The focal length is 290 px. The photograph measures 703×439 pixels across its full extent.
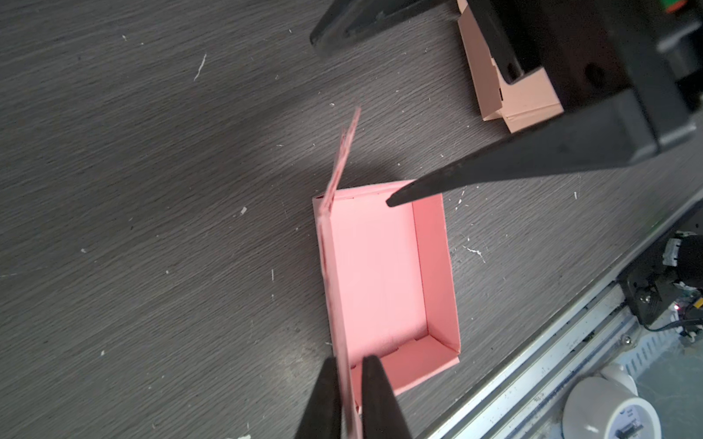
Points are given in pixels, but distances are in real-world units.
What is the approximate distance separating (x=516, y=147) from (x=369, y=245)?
188 mm

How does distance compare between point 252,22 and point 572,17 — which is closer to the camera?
point 572,17

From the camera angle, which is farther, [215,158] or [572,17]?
[215,158]

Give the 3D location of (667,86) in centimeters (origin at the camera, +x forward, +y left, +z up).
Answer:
(7.7, -8.4, 3.3)

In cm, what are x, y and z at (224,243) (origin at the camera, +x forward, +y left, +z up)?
(24.5, 10.6, -1.8)

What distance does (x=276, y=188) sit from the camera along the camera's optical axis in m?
0.26

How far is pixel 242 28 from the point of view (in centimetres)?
24.7

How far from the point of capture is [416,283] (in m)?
0.29

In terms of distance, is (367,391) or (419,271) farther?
(419,271)

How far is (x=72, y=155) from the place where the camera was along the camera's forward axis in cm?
21.5

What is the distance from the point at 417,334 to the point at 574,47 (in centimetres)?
25.1

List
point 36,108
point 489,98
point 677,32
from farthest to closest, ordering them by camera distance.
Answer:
point 489,98
point 36,108
point 677,32

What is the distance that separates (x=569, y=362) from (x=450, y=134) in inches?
11.25

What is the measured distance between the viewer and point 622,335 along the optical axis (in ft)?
1.20

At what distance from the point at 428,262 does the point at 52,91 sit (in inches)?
12.89

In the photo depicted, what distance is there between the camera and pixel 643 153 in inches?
3.17

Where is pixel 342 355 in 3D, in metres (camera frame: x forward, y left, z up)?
(0.083, 0.003, -0.035)

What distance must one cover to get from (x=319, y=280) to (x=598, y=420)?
317 mm

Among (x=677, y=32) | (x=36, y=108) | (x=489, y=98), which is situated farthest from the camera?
(x=489, y=98)

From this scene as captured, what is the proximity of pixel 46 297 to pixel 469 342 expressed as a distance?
0.36 m

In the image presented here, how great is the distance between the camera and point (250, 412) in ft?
0.82

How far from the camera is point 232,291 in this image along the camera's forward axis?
9.72 inches

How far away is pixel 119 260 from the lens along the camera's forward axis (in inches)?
8.81
